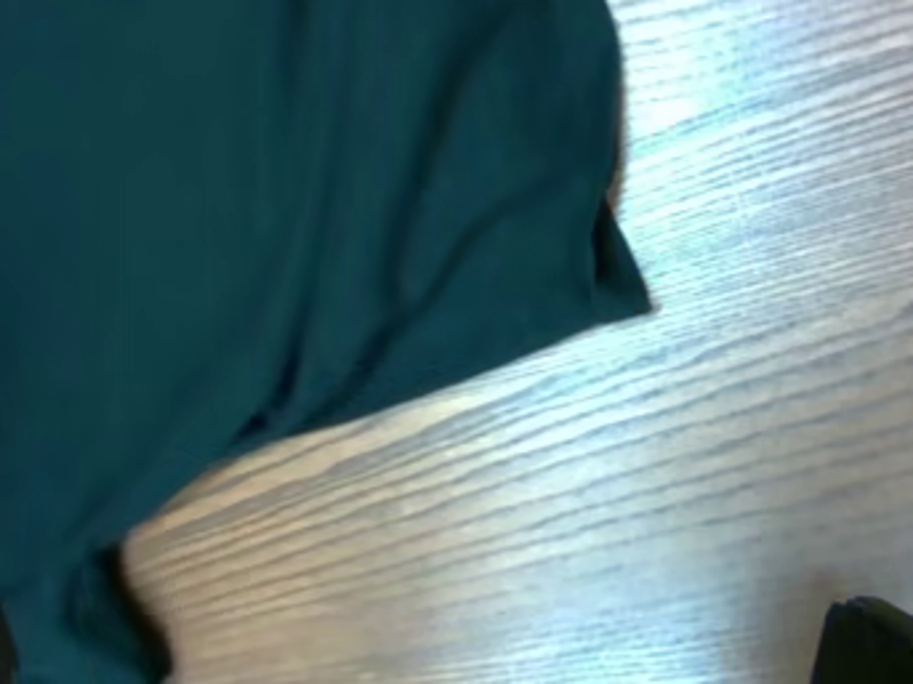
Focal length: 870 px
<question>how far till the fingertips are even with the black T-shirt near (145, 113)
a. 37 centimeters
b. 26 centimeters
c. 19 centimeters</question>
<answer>a.</answer>
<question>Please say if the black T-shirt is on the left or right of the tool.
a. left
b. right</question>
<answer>a.</answer>
